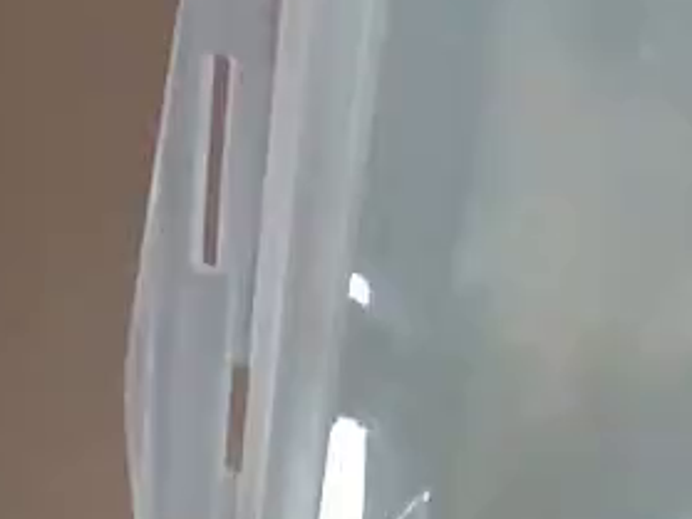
Q: Need the farther of the surface at [504, 207] and the surface at [150, 197] from the camera.
A: surface at [150, 197]
Q: Need the farther of the surface at [93, 338] and the surface at [576, 410] from the camera.
A: surface at [93, 338]
Q: Next, the distance between the surface at [93, 338] and the surface at [415, 353]. I need it in mm.
A: 112
